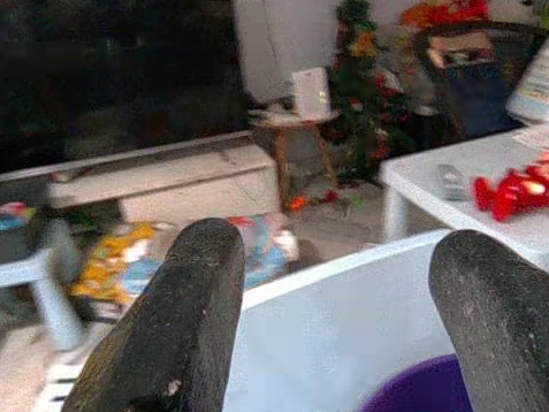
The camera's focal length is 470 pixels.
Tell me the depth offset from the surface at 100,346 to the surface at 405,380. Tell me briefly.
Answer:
13.6 inches more distance.
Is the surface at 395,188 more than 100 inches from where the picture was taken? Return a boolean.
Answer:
False
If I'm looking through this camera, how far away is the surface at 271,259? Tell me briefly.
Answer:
The depth is 43.2 inches.
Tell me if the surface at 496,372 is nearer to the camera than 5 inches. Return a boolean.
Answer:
True
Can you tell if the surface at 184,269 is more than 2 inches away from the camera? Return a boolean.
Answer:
True
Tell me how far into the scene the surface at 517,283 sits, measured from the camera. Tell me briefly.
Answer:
Approximately 2.8 inches.
